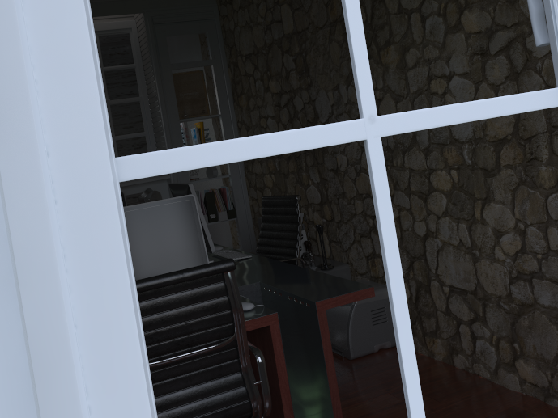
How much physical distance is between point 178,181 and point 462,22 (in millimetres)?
3572

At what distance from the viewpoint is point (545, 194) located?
3.08 meters

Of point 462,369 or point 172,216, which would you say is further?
point 462,369

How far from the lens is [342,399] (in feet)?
12.5

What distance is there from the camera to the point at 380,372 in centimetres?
413

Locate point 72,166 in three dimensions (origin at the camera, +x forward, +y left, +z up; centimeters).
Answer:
(61, 18, 4)

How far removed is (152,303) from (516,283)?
1832 mm

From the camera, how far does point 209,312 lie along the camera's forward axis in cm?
246

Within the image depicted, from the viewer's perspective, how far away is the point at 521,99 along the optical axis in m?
0.82

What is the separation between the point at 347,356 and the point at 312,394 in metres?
1.36

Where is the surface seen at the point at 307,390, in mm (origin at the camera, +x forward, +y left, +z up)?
(3141, -122, -768)

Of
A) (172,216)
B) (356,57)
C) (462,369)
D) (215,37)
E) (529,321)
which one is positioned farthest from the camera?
(215,37)

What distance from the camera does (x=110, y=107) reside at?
21.3ft

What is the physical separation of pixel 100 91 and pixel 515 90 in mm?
2805

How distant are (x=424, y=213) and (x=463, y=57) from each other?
963 mm

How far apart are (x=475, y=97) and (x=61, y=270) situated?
3.05 m

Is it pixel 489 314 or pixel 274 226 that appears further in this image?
pixel 274 226

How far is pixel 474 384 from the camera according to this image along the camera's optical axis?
12.2ft

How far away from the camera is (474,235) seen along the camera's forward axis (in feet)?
11.8

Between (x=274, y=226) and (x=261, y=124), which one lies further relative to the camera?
(x=261, y=124)

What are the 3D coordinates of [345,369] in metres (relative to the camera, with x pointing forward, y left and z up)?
(4.28, -0.39, -0.93)

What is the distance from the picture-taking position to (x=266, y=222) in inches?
187

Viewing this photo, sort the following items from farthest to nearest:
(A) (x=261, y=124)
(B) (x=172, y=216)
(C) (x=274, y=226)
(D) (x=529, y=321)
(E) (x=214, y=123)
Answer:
(E) (x=214, y=123) > (A) (x=261, y=124) > (C) (x=274, y=226) > (D) (x=529, y=321) > (B) (x=172, y=216)
